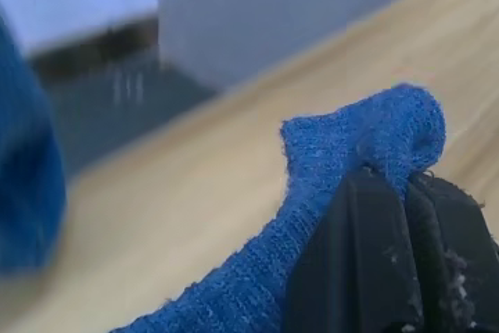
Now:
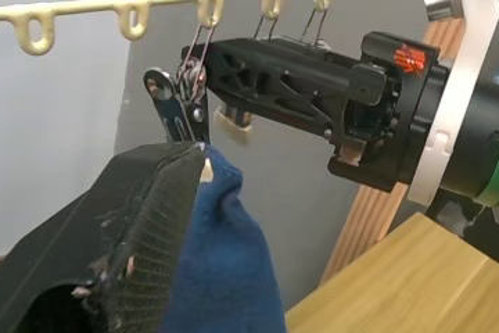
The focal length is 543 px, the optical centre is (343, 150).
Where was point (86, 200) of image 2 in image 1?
on the gripper
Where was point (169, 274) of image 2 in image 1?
on the gripper
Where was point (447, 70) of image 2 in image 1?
out of view
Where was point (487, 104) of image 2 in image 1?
out of view
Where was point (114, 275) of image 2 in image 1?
on the gripper
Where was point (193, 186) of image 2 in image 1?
on the gripper
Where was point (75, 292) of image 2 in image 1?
on the gripper
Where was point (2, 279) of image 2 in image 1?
on the gripper
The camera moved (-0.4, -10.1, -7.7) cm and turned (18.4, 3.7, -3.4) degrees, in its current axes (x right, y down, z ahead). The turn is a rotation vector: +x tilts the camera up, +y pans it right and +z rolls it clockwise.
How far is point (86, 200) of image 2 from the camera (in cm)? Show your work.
Match in image 1: it moves with the camera, so can't triangulate
Depth ≈ 7.2 cm
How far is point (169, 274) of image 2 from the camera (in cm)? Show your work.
Match in image 1: it moves with the camera, so can't triangulate
Depth ≈ 8.5 cm
